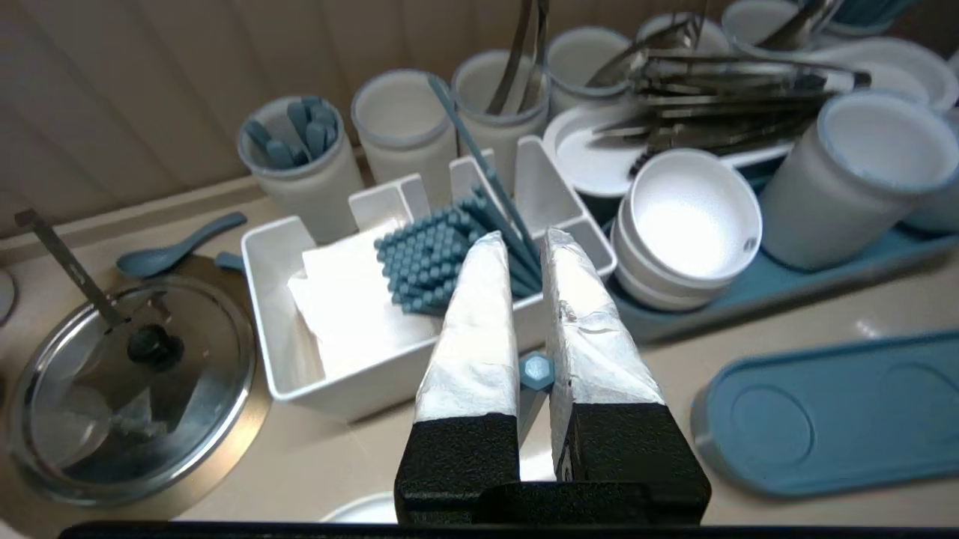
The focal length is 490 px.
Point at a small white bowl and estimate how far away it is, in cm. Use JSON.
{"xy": [694, 218], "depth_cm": 42.8}
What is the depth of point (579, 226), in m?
0.413
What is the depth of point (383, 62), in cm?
52.2
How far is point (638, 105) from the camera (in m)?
0.495
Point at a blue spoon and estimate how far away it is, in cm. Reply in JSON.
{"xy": [144, 263], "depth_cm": 55.0}
